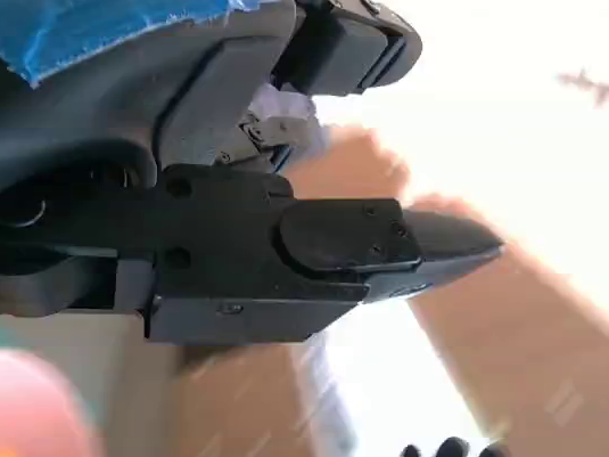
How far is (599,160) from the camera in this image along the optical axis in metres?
2.462

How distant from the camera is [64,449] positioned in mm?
350

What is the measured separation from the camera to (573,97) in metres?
2.543

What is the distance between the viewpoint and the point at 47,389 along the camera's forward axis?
345 mm

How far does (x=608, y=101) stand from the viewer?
2.362 metres

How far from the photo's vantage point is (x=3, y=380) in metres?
0.317

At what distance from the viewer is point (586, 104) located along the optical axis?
2.474m
